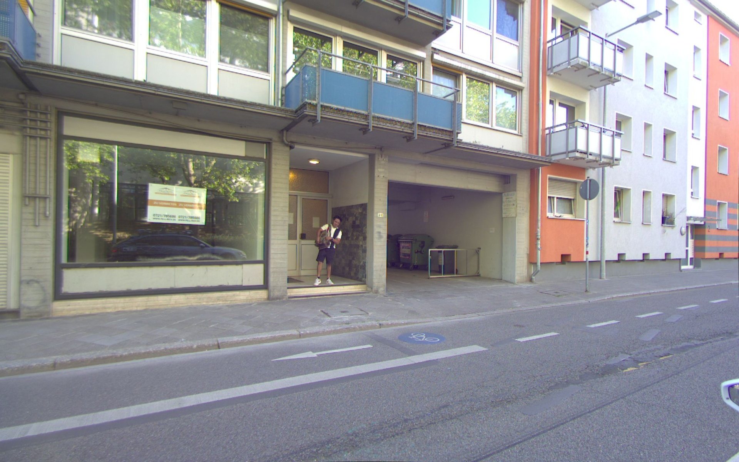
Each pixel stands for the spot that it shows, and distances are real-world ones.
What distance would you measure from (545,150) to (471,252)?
13.6 feet

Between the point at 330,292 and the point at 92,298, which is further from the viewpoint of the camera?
the point at 330,292

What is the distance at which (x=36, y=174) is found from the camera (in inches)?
244

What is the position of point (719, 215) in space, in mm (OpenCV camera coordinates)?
(18436, -945, 20111)

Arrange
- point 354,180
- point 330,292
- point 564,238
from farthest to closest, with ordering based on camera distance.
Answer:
point 564,238
point 354,180
point 330,292

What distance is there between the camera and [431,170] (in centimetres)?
1108

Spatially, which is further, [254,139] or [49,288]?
[254,139]

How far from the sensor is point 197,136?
24.6ft

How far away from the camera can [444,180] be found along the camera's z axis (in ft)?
37.1

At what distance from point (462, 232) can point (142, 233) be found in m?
15.6

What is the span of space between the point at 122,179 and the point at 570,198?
17206 mm

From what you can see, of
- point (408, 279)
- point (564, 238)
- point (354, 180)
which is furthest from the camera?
point (564, 238)

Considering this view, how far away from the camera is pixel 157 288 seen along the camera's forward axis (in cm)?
716

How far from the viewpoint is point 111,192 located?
655 inches

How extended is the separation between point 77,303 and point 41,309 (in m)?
0.47

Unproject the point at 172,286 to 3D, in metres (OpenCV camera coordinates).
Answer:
(-3.84, 0.98, 7.29)

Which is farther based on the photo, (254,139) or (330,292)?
(330,292)

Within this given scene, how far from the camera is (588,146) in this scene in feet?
39.2

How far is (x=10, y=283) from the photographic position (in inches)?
241

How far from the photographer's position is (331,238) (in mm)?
9177

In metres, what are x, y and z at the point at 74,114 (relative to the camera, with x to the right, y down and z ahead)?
(-5.11, -1.98, 6.50)

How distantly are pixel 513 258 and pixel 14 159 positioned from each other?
1207 cm

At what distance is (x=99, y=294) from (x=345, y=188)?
607 centimetres
